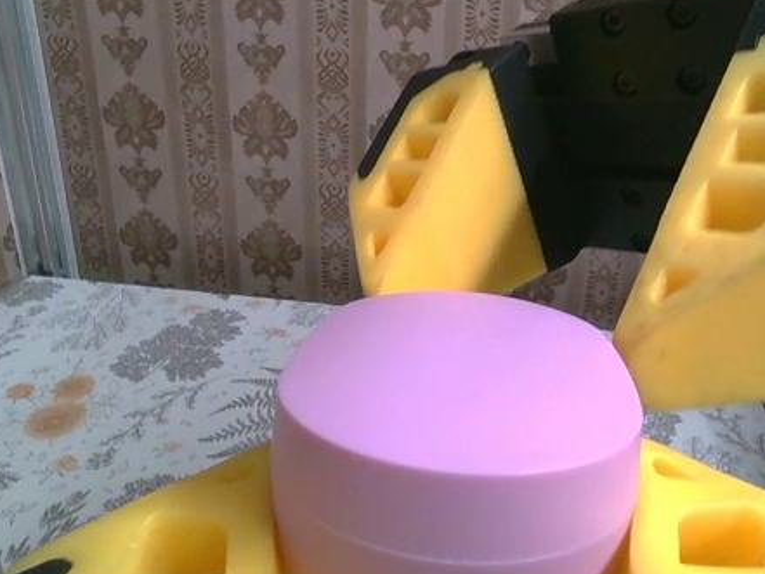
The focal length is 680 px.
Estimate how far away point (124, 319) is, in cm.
62.4
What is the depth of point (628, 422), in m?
0.07
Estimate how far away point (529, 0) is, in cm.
60.5
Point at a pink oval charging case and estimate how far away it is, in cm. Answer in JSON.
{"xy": [457, 446], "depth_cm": 5.8}
